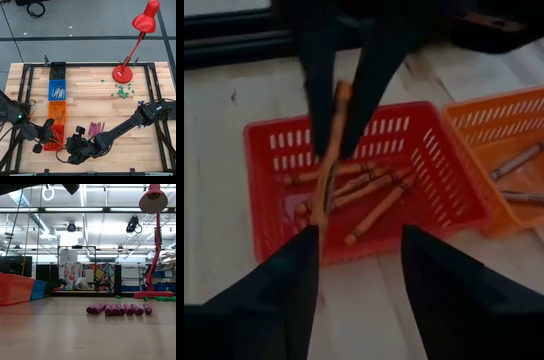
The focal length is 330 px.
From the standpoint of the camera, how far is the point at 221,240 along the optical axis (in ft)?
0.789

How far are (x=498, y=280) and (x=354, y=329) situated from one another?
174 mm

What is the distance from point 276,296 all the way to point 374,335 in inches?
7.23

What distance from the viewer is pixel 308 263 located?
0.077 m

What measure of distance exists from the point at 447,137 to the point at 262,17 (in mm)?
267

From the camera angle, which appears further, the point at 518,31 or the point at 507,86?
the point at 507,86

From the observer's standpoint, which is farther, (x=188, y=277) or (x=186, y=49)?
(x=186, y=49)

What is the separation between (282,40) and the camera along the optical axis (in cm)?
35.7

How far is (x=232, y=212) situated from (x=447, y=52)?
31.3cm

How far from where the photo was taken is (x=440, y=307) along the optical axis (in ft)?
0.254

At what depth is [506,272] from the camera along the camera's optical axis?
26.0cm

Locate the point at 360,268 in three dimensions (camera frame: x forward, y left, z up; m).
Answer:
(0.245, 0.003, -0.067)

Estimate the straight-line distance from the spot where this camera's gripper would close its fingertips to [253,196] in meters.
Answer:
0.115

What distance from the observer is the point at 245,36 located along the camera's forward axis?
1.163 ft

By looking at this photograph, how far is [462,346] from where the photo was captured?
68 millimetres

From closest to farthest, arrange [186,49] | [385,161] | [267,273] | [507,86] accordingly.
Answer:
[267,273] < [385,161] < [186,49] < [507,86]

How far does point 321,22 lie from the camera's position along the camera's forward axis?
0.137 metres

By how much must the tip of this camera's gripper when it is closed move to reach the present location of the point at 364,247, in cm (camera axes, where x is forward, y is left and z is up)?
(9.3, -0.1, -2.3)

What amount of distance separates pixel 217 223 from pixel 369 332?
0.463 feet

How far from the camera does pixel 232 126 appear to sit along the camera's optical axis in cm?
30.3

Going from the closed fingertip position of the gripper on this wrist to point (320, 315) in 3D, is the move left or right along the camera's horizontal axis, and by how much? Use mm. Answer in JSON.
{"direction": "left", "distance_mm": 29}

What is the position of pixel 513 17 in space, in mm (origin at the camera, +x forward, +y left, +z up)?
(168, -73, 80)

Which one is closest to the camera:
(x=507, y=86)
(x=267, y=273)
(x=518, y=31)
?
(x=267, y=273)

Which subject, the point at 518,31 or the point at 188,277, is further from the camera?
the point at 188,277

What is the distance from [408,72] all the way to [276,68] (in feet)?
0.491

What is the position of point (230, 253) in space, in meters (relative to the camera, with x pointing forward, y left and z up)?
(0.236, 0.101, -0.056)

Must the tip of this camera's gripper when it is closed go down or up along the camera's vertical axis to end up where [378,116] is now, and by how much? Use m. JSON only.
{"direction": "up", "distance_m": 0.070}
